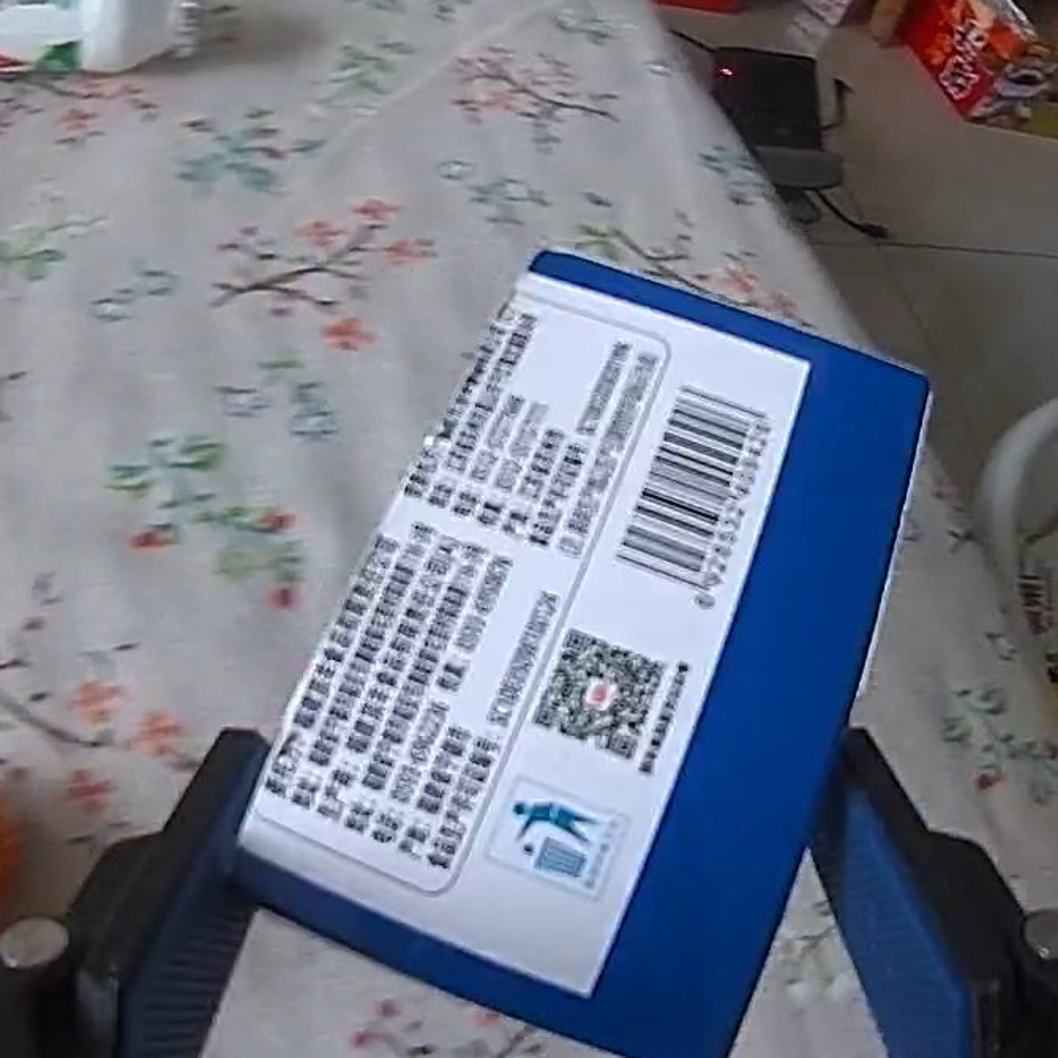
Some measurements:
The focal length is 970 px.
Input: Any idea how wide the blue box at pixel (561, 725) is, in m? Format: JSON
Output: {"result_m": 0.055}
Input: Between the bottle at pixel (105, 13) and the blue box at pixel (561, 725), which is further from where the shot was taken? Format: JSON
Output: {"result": "bottle"}
